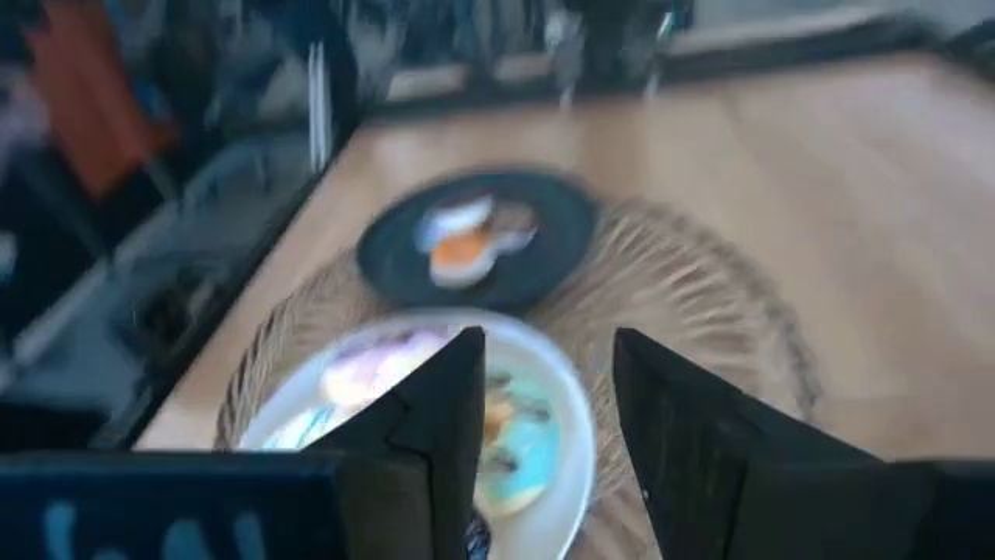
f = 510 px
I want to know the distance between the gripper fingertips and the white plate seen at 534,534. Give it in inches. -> 5.8 inches.
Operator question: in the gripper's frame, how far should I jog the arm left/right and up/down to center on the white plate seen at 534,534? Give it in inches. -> Right 0.3 inches and down 5.0 inches.
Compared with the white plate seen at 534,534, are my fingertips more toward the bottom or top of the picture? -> Top.
